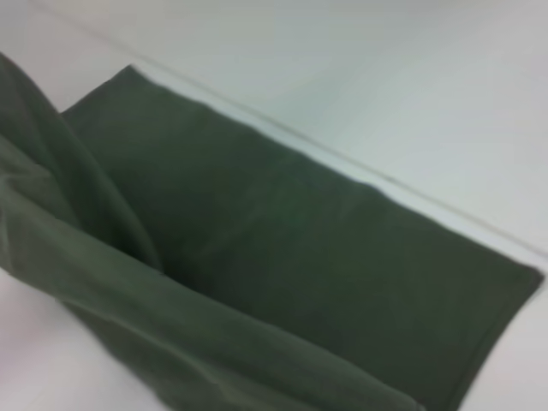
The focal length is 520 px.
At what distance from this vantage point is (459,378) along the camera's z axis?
37.6cm

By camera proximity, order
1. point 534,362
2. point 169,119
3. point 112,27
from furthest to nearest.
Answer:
1. point 112,27
2. point 169,119
3. point 534,362

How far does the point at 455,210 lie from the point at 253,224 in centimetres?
18.7

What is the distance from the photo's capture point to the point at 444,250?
45.0 centimetres

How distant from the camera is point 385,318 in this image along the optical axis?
16.18 inches

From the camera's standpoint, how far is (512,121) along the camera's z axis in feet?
1.826

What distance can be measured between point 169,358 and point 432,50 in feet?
1.618

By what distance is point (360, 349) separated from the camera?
395mm

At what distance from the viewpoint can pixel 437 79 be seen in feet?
2.016

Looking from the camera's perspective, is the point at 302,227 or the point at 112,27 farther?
the point at 112,27

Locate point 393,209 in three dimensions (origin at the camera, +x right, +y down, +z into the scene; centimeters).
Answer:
(10.6, 0.2, 48.3)

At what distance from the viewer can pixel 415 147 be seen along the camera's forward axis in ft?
1.767

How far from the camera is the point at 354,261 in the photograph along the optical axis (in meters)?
0.447

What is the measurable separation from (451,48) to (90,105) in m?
0.447

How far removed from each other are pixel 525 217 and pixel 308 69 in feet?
1.022

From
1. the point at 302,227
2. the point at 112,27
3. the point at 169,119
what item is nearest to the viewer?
the point at 302,227

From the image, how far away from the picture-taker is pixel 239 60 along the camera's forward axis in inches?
26.39

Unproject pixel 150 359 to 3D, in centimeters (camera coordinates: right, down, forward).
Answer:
(-9.6, 11.3, 38.9)

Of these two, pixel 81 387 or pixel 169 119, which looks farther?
pixel 169 119

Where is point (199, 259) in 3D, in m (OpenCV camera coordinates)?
(-0.070, 0.046, 0.457)

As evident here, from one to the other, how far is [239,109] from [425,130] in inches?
8.27

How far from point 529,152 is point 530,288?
165mm

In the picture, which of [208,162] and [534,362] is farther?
[208,162]
